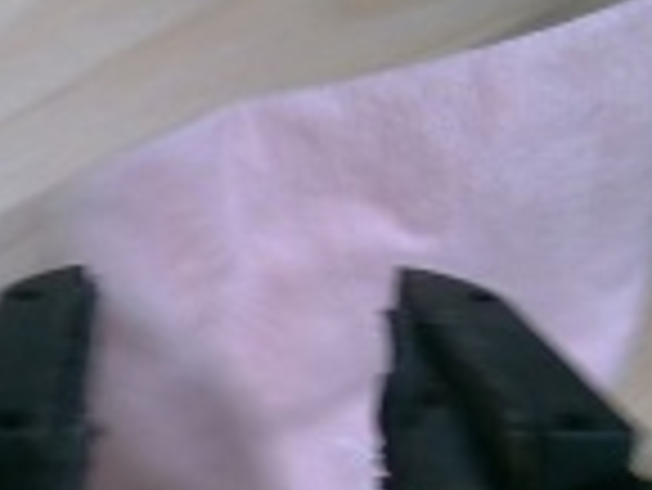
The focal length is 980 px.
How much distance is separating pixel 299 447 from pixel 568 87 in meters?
0.07

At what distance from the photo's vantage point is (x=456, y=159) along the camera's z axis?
15.7 cm

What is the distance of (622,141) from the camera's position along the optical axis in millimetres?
166

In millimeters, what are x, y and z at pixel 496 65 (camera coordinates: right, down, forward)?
(25, -27, 155)

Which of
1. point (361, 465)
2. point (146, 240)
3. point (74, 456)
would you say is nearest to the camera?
point (74, 456)

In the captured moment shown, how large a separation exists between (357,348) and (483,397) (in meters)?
0.08

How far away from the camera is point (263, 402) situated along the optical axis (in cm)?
14.8

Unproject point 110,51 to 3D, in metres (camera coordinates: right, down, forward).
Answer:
(-0.040, -0.036, 0.179)

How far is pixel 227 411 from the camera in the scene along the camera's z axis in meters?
0.12

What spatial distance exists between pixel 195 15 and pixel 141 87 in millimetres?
22

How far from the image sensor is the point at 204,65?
0.19 m

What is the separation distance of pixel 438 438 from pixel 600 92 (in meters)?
0.09

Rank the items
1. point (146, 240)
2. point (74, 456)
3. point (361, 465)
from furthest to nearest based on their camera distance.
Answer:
1. point (361, 465)
2. point (146, 240)
3. point (74, 456)

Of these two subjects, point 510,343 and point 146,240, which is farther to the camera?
point 146,240

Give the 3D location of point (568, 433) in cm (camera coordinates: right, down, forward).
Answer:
(1.8, 1.5, 7.8)

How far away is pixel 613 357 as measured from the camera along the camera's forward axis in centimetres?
19.2

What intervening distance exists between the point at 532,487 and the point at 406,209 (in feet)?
0.28

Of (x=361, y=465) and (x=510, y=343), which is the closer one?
(x=510, y=343)

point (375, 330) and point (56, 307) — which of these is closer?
point (56, 307)

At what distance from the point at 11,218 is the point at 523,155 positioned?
8.2 centimetres

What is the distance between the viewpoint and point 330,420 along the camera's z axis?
157mm

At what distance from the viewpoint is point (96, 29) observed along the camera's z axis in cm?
18.0

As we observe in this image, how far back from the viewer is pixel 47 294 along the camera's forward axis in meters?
0.10
